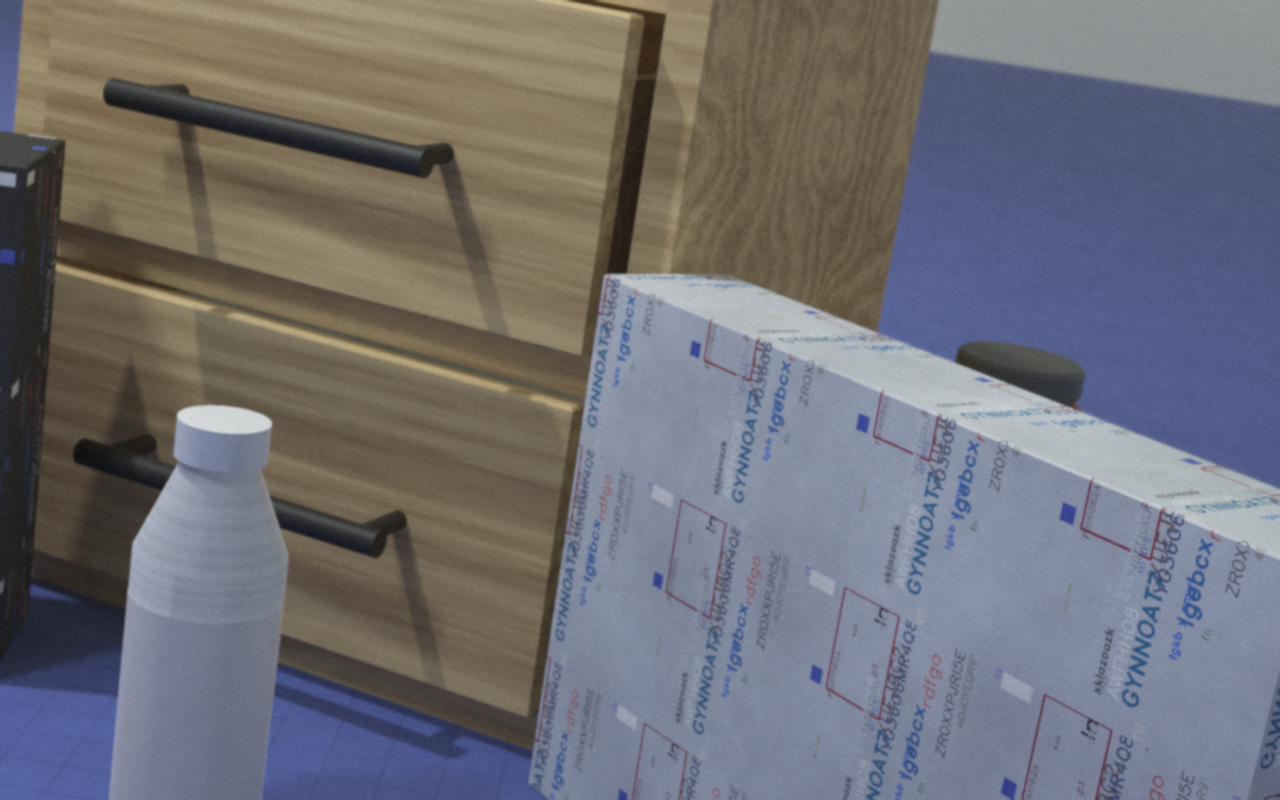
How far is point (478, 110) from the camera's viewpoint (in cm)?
74.7

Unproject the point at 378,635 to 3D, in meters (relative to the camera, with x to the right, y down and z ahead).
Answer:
(-0.104, 0.094, 0.806)

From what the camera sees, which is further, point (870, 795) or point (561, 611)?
point (561, 611)

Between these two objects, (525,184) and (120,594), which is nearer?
(525,184)

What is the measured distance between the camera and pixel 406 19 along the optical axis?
0.753 metres

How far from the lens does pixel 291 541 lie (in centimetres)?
81.6

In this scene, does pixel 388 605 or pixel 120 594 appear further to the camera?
pixel 120 594

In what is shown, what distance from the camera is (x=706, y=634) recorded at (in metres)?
0.681

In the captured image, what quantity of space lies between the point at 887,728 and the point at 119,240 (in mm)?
406

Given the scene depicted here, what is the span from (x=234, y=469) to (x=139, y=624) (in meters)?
0.060

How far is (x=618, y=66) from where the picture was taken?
2.363ft

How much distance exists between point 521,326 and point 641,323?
6.9 centimetres

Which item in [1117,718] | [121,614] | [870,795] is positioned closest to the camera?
[1117,718]

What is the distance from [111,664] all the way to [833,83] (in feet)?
1.251

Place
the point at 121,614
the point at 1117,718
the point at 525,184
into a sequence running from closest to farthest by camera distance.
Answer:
1. the point at 1117,718
2. the point at 525,184
3. the point at 121,614

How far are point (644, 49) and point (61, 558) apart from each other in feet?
1.245

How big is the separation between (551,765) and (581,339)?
160mm

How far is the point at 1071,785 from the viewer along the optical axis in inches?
21.96

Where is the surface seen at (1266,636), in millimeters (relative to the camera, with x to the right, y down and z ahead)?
(157, 59, 506)

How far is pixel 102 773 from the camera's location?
0.726 metres

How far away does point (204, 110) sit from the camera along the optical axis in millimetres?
756

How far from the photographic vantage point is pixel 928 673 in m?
0.599

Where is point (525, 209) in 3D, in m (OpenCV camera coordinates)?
(-0.042, -0.070, 0.746)
